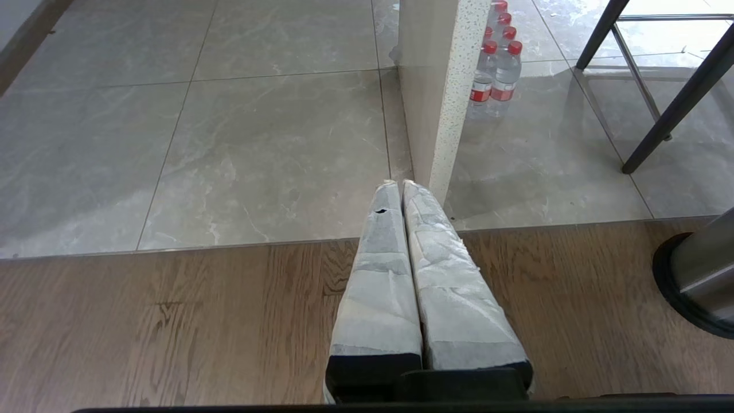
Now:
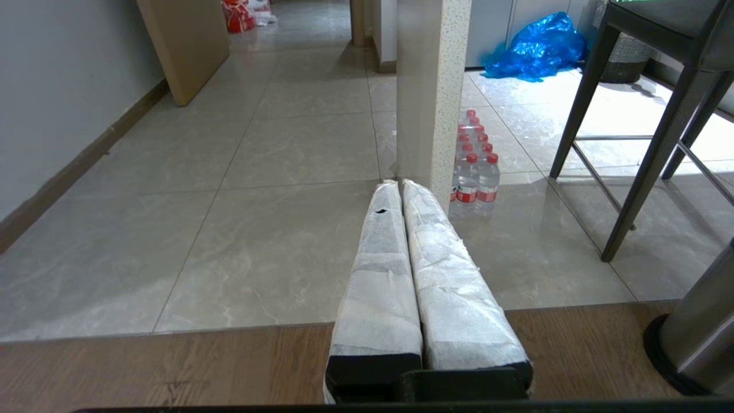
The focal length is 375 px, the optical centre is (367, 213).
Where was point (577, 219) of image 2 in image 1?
[600, 122]
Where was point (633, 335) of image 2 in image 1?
[643, 256]
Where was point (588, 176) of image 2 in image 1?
[621, 68]
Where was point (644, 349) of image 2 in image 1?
[651, 270]
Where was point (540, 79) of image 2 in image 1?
out of view
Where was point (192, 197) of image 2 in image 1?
[162, 90]
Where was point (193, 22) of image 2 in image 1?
out of view
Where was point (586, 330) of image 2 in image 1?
[594, 249]
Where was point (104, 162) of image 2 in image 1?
[50, 44]
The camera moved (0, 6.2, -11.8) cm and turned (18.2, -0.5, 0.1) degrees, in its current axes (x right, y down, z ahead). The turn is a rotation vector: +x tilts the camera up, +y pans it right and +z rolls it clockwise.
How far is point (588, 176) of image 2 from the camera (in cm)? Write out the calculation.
In image 1: (621, 68)
Lens distortion: small
Corrected for the turn = (621, 68) rotated by (-18.2, 0.5, -0.1) degrees = (609, 193)
Parallax in x = 609 - 588 = 21 px
Pixels from centre = 609 - 367 = 242 px
Depth = (focal length × move right - pixels from centre × move ahead) / parallax = (375 × 0 - 242 × (-11.8)) / 21 = (0 - (-2855.6)) / 21 = 2855.6 / 21 = 136.0 cm
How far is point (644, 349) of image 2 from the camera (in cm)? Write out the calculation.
In image 1: (651, 270)
Lens distortion: small
Corrected for the turn = (651, 270) rotated by (-18.2, 0.5, -0.1) degrees = (688, 403)
Parallax in y = 403 - 349 = 54 px
Pixels from centre = 403 - 213 = 190 px
Depth = (focal length × move down - pixels from centre × move ahead) / parallax = (375 × 6.2 - 190 × (-11.8)) / 54 = (2325 - (-2242)) / 54 = 4567 / 54 = 84.6 cm
